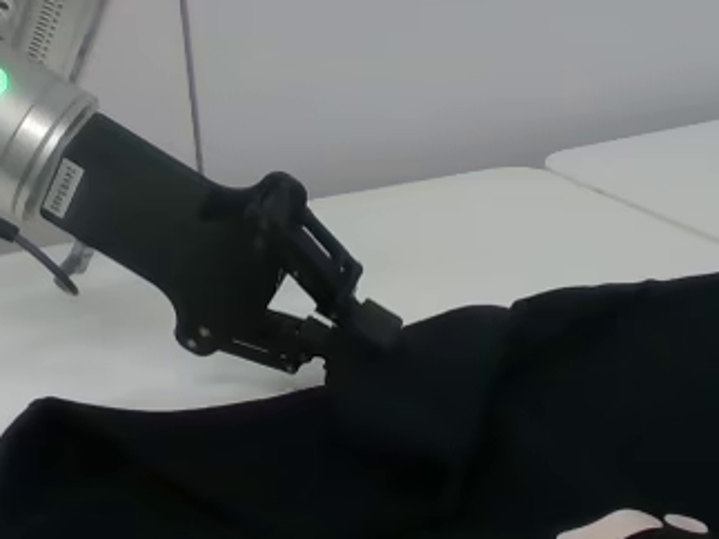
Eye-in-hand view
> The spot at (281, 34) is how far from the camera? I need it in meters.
0.824 m.
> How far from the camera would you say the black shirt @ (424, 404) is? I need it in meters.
0.522 m.
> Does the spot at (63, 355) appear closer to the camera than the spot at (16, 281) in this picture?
Yes.
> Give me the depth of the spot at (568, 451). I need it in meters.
0.502 m.
